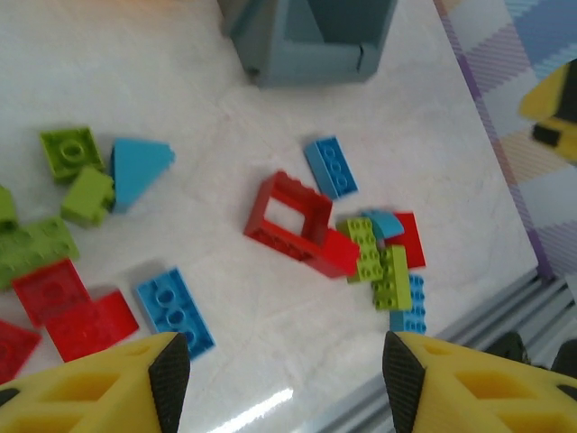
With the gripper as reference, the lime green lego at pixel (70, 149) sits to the left.
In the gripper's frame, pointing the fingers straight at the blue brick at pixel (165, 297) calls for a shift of 83 mm left and 86 mm down.
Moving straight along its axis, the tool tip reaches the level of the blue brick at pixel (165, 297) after 130 mm.
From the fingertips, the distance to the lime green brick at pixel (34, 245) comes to 205 mm.
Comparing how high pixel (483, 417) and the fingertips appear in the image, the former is lower.
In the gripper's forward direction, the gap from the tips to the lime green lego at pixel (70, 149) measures 169 mm.
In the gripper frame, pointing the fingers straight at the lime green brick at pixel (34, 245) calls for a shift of 158 mm left and 41 mm down.
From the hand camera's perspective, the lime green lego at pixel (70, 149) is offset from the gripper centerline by 9 mm up.
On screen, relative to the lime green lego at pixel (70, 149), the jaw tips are lower.
